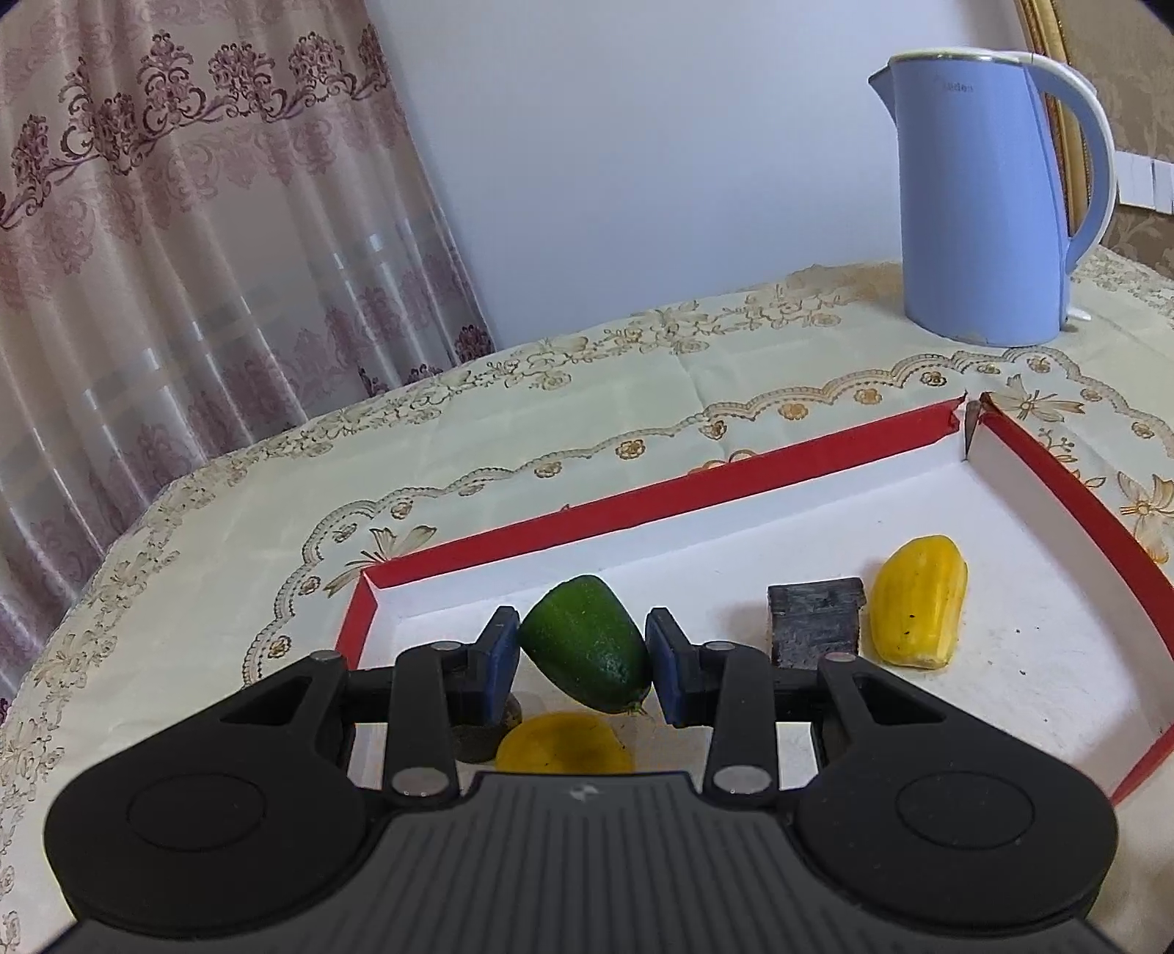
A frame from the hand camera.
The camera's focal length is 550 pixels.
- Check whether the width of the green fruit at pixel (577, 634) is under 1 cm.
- nope
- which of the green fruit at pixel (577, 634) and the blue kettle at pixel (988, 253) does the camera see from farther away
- That would be the blue kettle.
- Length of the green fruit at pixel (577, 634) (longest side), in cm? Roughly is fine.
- My estimate is 4 cm.
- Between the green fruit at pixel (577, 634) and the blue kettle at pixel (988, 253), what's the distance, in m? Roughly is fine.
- ~0.40 m
